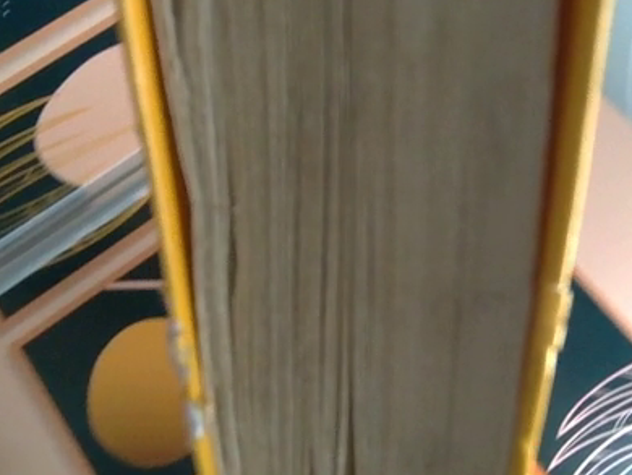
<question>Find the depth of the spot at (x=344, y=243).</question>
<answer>About 0.055m.</answer>
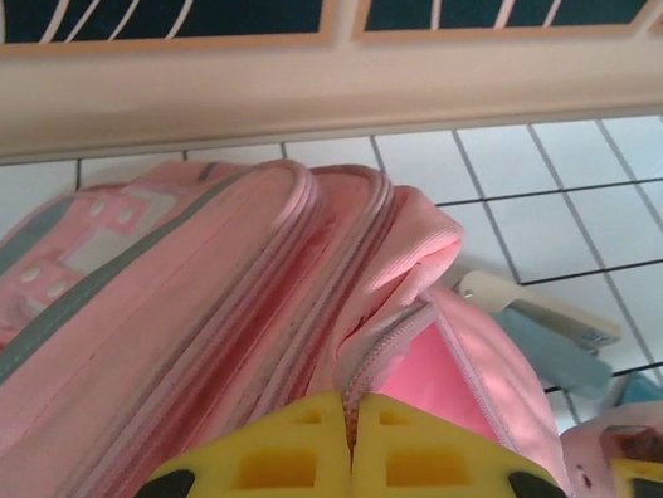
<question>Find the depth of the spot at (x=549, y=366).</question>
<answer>About 0.416m.</answer>
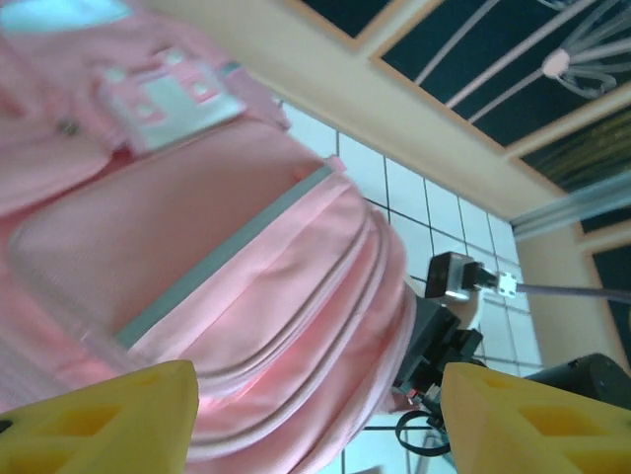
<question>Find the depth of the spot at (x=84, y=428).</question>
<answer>About 0.072m.</answer>
